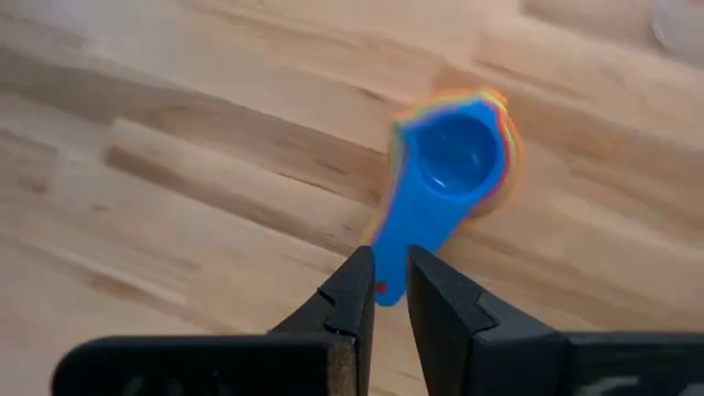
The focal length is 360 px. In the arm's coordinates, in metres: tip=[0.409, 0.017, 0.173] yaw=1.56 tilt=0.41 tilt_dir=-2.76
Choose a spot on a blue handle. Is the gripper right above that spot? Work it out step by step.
Blue handle: at (387, 248)
Where the gripper would land: (406, 233)
Offset right in the image ~ -0.011 m
Offset up in the image ~ -0.009 m
Image right, in the arm's axes = (cos(yaw), sin(yaw)) = (cos(1.56), sin(1.56)) = (0.011, 1.000)
Image up, in the arm's axes = (-sin(yaw), cos(yaw)) = (-1.000, 0.011)
Move = offset right * image right + offset up * image up = -0.011 * (0.011, 1.000) + (-0.009) * (-1.000, 0.011) = (0.009, -0.011) m
New position = tip + move = (0.409, 0.017) + (0.009, -0.011) = (0.418, 0.006) m
Length of the move = sqrt(0.009**2 + (-0.011)**2) = 0.014 m
Lined up (within 0.02 m)? 0.014 < 0.02, so yes
